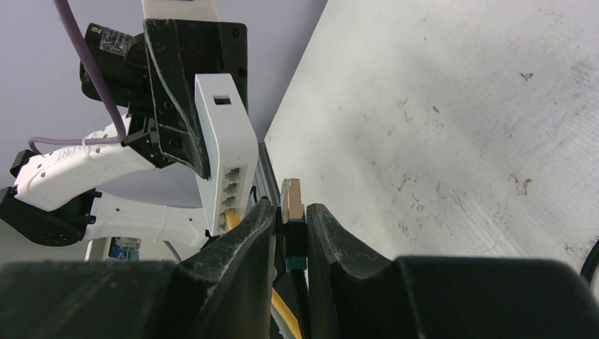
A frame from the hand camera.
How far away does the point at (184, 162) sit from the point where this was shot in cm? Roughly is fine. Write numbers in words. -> Twenty-three centimetres.
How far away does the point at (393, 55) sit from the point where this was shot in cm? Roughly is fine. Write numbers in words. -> Forty-two centimetres.
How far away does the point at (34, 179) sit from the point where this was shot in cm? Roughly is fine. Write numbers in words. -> Thirty-eight centimetres.
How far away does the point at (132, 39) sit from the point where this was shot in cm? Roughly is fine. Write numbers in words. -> Twenty-nine centimetres.
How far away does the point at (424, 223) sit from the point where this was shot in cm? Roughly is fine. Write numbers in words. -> Thirty-four centimetres.
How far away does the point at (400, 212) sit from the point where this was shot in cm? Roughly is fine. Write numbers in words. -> Thirty-seven centimetres.
